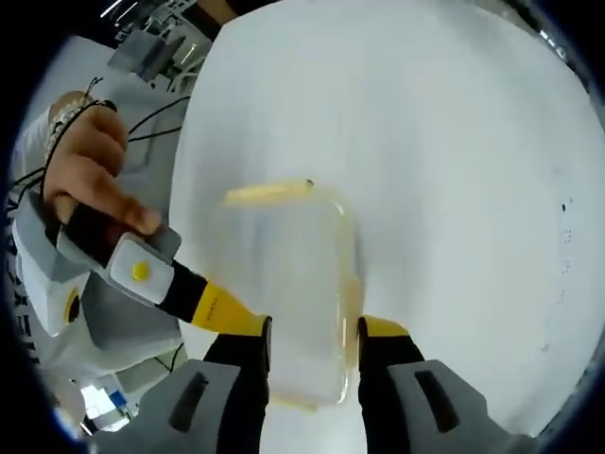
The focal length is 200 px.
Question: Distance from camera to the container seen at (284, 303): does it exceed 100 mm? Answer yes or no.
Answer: Yes.

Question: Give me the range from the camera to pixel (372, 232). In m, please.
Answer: About 0.178 m.

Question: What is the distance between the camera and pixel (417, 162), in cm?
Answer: About 16.4 cm.

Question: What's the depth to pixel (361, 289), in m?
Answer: About 0.180 m.

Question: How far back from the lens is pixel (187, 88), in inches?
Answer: About 52.4 in.

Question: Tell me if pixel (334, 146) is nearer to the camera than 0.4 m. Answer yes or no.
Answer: Yes.

